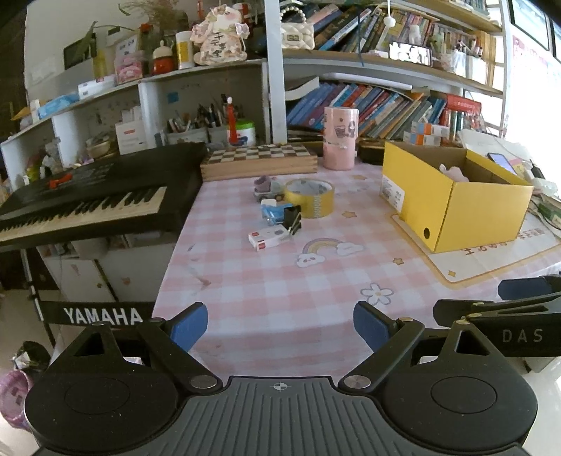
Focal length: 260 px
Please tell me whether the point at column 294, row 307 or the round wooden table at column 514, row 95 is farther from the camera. Not in the image.
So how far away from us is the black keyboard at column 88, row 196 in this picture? 55.0 centimetres.
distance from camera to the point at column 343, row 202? 49.7 centimetres.
